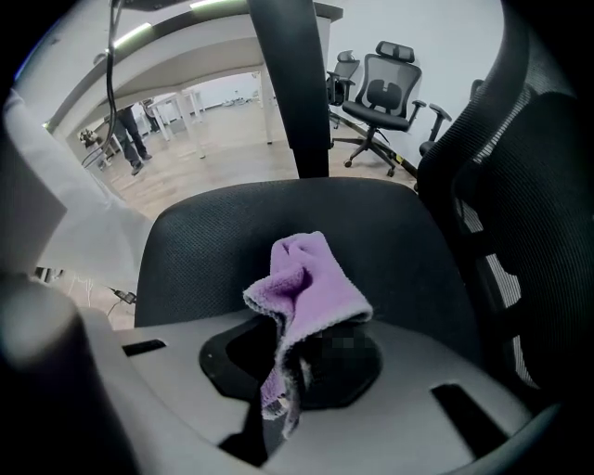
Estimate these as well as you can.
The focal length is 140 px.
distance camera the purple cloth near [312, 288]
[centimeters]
Close to 9 centimeters.

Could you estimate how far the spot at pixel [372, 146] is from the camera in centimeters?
About 103 centimeters.

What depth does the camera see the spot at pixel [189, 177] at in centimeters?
The camera is 98 centimeters from the spot at pixel [189, 177].

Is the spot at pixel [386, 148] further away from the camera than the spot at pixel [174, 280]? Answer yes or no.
yes

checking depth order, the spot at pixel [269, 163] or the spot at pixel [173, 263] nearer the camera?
The closer one is the spot at pixel [173, 263].

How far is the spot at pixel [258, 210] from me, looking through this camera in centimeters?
Estimated at 14 centimeters.

